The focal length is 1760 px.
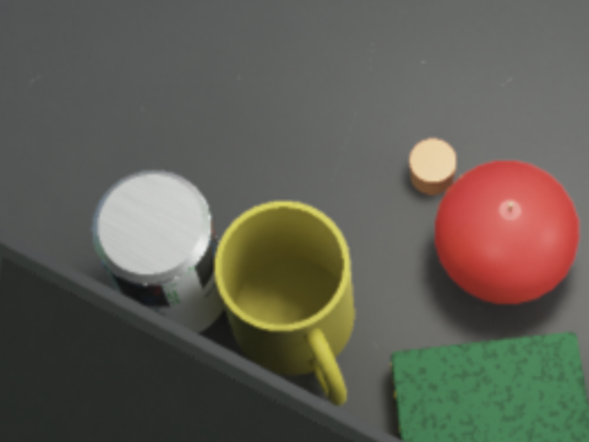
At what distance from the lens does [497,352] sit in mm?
1031

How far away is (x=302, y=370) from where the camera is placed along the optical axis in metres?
1.054

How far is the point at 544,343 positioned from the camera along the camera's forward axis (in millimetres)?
1031

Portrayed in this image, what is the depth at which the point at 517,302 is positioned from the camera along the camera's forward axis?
1033mm

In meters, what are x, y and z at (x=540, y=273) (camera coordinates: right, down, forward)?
(0.140, 0.030, 1.011)

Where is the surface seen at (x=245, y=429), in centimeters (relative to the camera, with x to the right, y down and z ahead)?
(-2.5, 10.7, 91.1)

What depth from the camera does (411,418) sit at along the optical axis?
1021 millimetres

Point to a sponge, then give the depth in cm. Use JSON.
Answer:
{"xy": [494, 402], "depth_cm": 102.2}

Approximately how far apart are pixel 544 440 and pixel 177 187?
255mm

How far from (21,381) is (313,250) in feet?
0.646

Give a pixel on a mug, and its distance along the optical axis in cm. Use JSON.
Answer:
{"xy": [288, 286], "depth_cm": 107.6}

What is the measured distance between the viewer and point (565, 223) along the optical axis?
101.4 cm

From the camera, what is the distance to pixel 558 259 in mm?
1014

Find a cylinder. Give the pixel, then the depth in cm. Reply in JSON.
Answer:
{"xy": [431, 166], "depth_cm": 107.5}

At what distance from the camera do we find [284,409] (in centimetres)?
89.1
